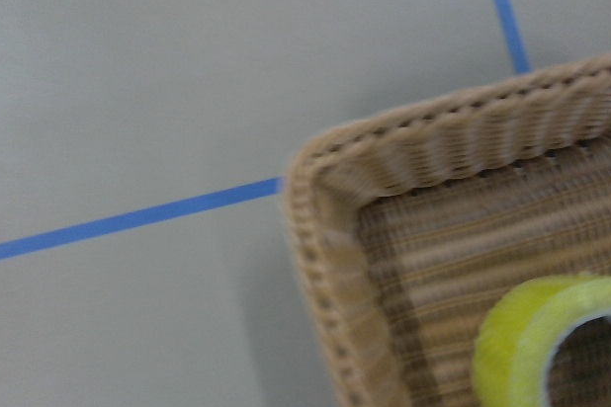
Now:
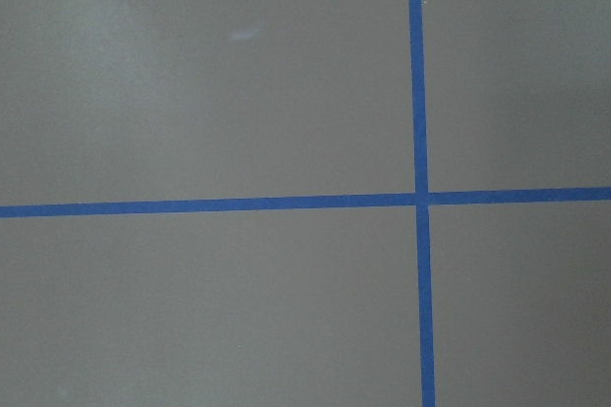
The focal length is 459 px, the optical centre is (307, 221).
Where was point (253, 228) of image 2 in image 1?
out of view
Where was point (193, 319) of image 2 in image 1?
out of view
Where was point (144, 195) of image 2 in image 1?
out of view
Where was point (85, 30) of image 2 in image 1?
out of view
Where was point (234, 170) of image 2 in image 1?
out of view
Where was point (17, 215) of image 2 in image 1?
out of view
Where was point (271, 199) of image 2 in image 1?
out of view
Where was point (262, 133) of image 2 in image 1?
out of view
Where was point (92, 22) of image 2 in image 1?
out of view
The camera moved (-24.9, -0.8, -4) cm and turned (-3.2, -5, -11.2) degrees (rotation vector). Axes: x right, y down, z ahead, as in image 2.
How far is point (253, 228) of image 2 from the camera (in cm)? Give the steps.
In image 1: out of view, so can't triangulate
Depth by eye: about 38.2 cm
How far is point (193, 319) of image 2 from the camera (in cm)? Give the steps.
In image 1: out of view, so can't triangulate
Depth by eye: about 38.6 cm
